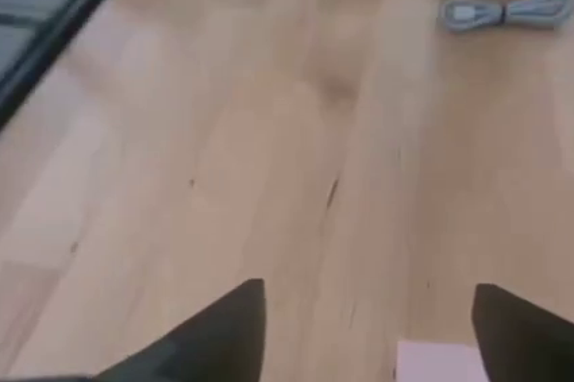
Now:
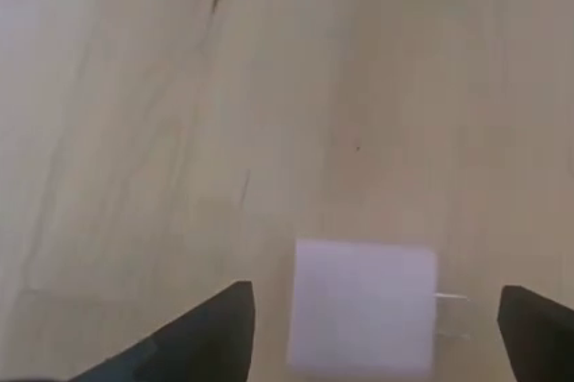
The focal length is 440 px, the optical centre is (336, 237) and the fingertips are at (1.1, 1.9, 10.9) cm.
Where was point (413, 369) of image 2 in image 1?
out of view
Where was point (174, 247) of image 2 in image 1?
[309, 355]
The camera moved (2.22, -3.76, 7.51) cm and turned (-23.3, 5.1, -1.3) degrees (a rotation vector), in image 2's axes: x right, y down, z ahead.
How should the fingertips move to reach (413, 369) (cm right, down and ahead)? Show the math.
In image 1: out of view, so can't triangulate
Depth by eye ≈ 13.2 cm
Right of the camera = (x - centre x) · depth / focal length = (413 - 336) · 13.2 / 440 = 2.3 cm
Down from the camera = (y - centre y) · depth / focal length = (369 - 237) · 13.2 / 440 = 4.0 cm
Offset = (right, down, depth) - fingertips = (2.3, 4.0, 13.2) - (1.1, 1.9, 10.9) = (1.2, 2.1, 2.3) cm
Between the fingers? no
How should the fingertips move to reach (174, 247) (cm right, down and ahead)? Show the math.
In image 1: (309, 355)
Lens distortion: small
With the camera's turn undone = (309, 355) rotated by (23.3, -5.1, 1.3) degrees = (269, 172)
Shift in x = 269 - 174 = 95 px
Pixels from centre = 269 - 336 = -67 px
Depth = (focal length · move right - pixels from centre · move ahead) / shift = (440 · 2.22 - (-67) · 7.51) / 95 = (976.8 - (-503.17)) / 95 = 1479.97 / 95 = 15.6 cm
Right of the camera = (x - centre x) · depth / focal length = (174 - 336) · 15.6 / 440 = -5.7 cm
Down from the camera = (y - centre y) · depth / focal length = (247 - 237) · 15.6 / 440 = 0.4 cm
Offset = (right, down, depth) - fingertips = (-5.7, 0.4, 15.6) - (1.1, 1.9, 10.9) = (-6.8, -1.5, 4.7) cm
Between the fingers? no
